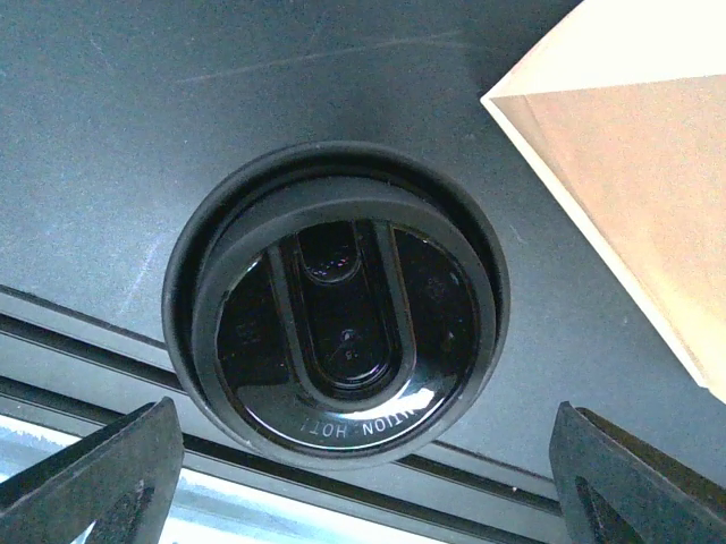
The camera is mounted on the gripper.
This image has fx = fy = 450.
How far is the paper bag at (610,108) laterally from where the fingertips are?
62 mm to the right.

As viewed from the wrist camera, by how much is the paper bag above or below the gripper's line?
61 mm up.

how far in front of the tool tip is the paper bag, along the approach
49 mm.

